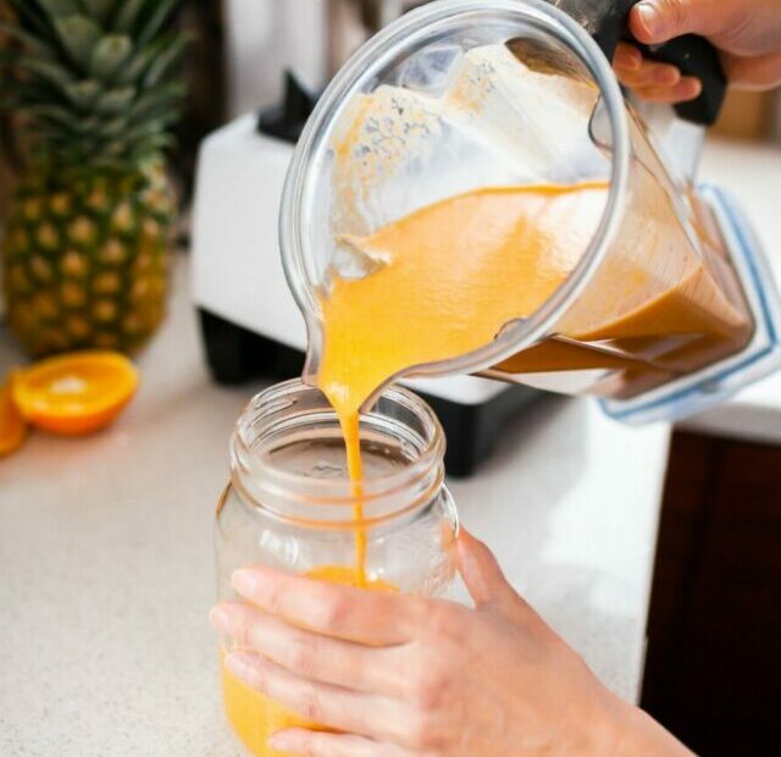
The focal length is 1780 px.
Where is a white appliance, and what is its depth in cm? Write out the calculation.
Location: (262, 289)
Edges: (197, 176), (471, 469)
Apparent span = √((471 - 197)² + (469 - 176)²) = 401 px
True span ≈ 22.0 cm
Distance from the camera = focal length × true span / apparent span = 1780 × 22.0 / 401 = 97.7 cm
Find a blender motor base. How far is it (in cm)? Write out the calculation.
Location: (287, 362)
Edges: (204, 342), (499, 432)
Apparent span = √((499 - 204)² + (432 - 342)²) = 308 px
True span ≈ 17.2 cm
Distance from the camera = focal length × true span / apparent span = 1780 × 17.2 / 308 = 99.4 cm
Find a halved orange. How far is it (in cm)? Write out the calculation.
Location: (75, 391)
Edges: (16, 402), (138, 380)
Apparent span = √((138 - 16)² + (402 - 380)²) = 124 px
True span ≈ 6.9 cm
Distance from the camera = focal length × true span / apparent span = 1780 × 6.9 / 124 = 99.0 cm
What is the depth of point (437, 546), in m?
0.777
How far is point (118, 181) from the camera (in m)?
1.045
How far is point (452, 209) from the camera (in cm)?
77.2
